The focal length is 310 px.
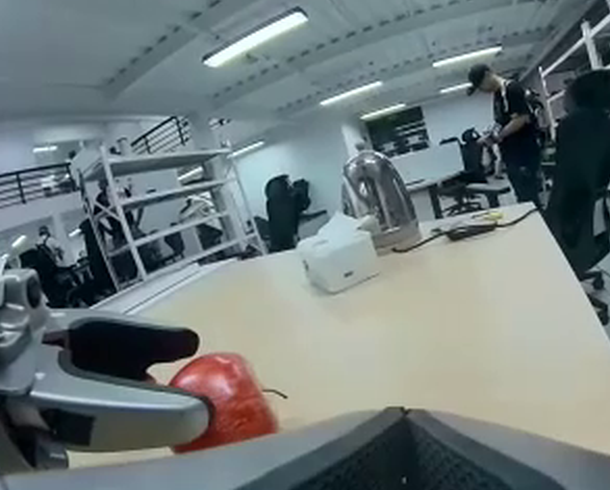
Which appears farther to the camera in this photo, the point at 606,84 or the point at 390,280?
the point at 606,84

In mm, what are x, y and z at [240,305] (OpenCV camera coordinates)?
(-125, 113, 617)

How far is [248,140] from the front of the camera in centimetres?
535.3

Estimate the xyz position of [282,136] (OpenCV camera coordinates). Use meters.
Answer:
(-0.426, -1.776, 5.240)

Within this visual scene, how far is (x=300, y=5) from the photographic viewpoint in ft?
9.436

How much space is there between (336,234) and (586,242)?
1122 mm

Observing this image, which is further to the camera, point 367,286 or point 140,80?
point 140,80

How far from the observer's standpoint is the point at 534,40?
3.514m

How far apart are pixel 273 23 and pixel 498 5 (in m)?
2.748

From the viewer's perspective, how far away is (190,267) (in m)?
1.280

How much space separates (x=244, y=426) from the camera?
17.7 cm

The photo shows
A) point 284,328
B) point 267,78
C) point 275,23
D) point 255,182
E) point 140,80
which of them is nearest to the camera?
point 284,328

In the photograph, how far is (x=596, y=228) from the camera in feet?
2.949

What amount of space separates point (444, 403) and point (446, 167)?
2379 mm

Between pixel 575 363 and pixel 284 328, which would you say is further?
pixel 284 328

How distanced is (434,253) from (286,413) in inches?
14.45

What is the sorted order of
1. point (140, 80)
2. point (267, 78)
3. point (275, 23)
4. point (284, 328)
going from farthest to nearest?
1. point (267, 78)
2. point (140, 80)
3. point (275, 23)
4. point (284, 328)

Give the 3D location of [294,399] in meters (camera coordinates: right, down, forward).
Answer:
(-0.014, 0.133, 0.265)

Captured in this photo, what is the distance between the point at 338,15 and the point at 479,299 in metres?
3.925

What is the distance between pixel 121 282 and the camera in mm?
3476

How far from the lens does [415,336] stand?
0.284 metres

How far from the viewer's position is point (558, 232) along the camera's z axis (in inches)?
37.62

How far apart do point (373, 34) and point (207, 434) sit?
4.552 m
